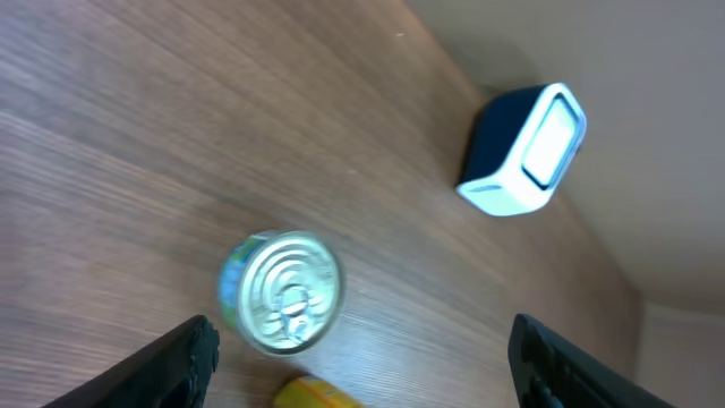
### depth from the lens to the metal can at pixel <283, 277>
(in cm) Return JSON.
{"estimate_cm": 21.9}

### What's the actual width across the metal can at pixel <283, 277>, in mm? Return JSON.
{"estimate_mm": 77}

